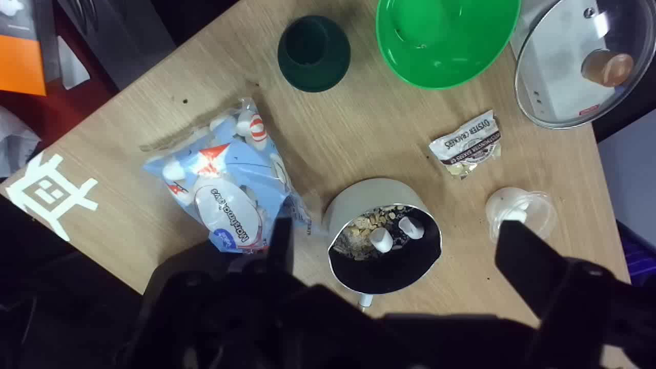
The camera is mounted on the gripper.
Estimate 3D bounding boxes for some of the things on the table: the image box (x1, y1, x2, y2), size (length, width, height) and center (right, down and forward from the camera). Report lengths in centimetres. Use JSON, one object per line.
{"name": "dark green cup", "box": [278, 15, 351, 92], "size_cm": [7.7, 7.2, 6.7], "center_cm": [-1.8, -15.1, 42.7]}

